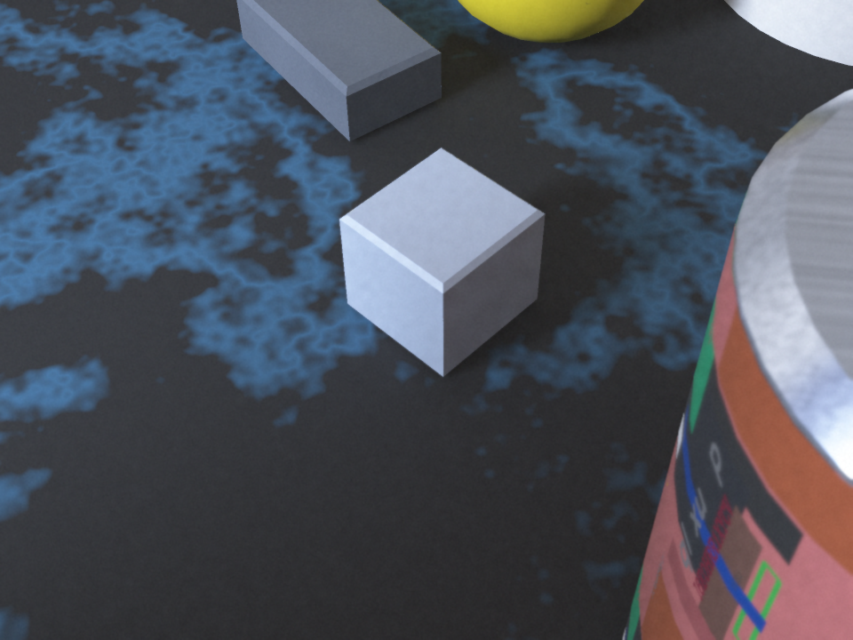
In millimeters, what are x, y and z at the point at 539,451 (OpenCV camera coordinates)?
(22, 26, 227)

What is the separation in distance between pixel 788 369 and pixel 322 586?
124mm

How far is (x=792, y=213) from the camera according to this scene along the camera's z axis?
0.373ft

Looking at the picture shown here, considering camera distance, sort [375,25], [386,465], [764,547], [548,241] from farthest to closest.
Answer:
1. [375,25]
2. [548,241]
3. [386,465]
4. [764,547]

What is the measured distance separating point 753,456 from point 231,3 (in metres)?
0.251

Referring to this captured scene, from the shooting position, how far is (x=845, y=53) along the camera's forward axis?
30.2 centimetres

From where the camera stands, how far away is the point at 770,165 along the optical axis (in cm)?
12.2

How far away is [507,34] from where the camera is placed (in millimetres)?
302

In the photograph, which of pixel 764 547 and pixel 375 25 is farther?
pixel 375 25

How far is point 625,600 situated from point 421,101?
5.51 inches

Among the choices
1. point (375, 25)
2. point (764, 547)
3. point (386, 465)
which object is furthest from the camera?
point (375, 25)

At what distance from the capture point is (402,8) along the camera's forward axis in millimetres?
323

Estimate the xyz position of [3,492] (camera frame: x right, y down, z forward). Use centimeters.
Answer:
(-8.2, 3.3, 22.3)

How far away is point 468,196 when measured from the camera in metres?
0.233

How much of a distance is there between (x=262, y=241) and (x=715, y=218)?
10.5 cm

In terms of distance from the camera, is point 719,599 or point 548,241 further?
point 548,241

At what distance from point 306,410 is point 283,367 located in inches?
0.48

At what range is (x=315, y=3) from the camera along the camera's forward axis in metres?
0.296

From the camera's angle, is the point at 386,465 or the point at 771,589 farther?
the point at 386,465

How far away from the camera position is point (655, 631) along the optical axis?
0.159 meters

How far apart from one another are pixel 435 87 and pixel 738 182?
78 millimetres

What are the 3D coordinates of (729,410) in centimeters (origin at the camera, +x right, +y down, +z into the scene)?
(3.1, 0.9, 11.8)

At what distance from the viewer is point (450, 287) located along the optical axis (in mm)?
219
